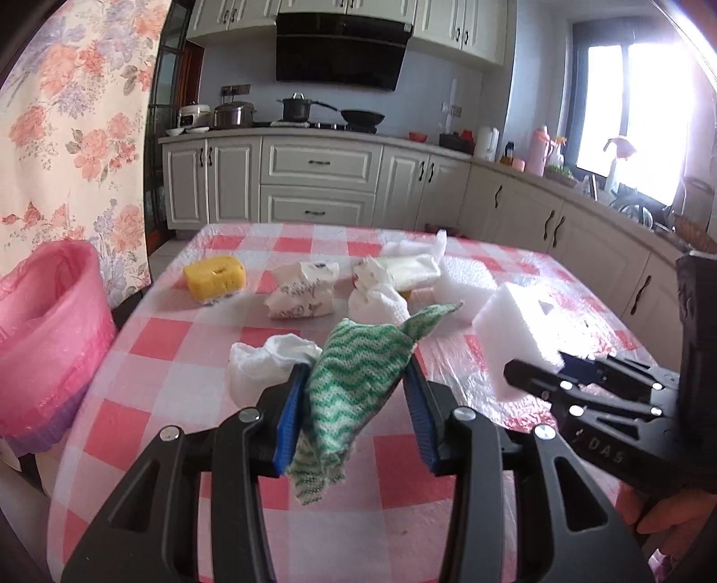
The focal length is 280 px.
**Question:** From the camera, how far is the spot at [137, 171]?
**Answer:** 468 mm

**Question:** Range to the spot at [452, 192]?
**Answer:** 1651 mm

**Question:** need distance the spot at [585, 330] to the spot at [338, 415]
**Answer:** 437 mm

